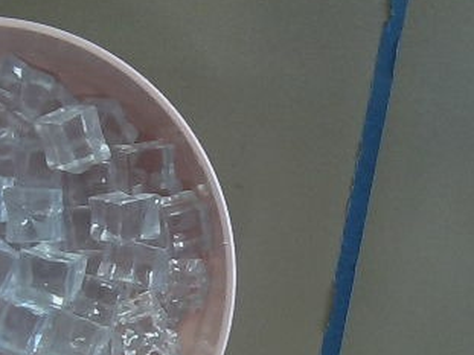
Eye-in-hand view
Which way should the camera pan to push the ice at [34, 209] further from the centre of the view, right or left? right
Suppose a camera move to centre the ice is too large. Which side of centre will the ice end up on, left or right? right
